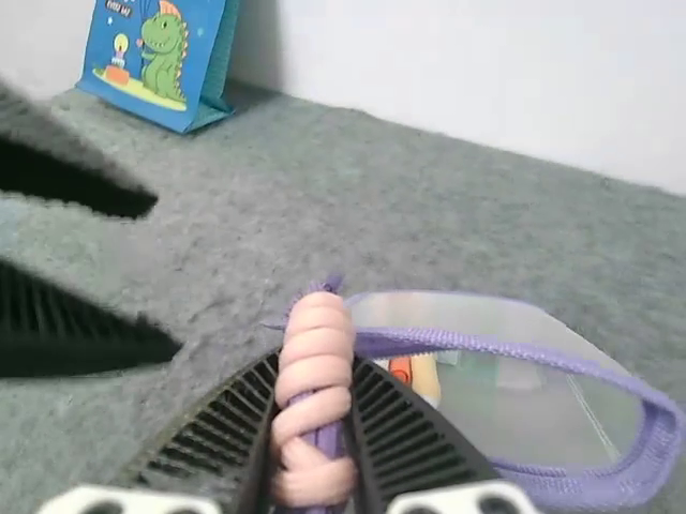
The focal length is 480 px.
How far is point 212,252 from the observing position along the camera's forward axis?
0.40 meters

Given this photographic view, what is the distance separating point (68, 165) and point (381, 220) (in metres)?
0.31

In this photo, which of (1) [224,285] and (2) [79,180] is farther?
(1) [224,285]

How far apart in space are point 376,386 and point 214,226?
0.35 m

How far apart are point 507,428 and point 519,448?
12 millimetres

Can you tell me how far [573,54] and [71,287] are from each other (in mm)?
465

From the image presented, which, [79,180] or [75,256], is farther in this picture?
[75,256]

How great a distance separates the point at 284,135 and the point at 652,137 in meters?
0.36

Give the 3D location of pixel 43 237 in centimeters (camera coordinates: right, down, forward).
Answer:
(-26.9, -1.8, 42.2)

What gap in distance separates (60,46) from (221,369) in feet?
2.47

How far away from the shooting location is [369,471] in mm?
84

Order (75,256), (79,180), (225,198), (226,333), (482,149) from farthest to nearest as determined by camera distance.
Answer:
(482,149) → (225,198) → (75,256) → (226,333) → (79,180)

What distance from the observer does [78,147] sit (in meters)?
0.15

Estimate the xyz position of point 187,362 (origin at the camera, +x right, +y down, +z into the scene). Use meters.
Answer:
(-0.110, 0.070, 0.321)

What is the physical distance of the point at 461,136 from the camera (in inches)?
20.99

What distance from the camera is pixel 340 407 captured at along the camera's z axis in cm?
10.1

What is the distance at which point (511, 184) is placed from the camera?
0.47m

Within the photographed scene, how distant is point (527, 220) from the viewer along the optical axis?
0.42m

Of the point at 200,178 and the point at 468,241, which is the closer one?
the point at 468,241

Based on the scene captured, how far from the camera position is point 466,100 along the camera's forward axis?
506 millimetres

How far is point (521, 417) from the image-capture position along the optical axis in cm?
27.0

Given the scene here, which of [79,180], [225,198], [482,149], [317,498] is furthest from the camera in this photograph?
[482,149]

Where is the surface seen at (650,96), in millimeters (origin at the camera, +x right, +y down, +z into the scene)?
(258, -140, 420)
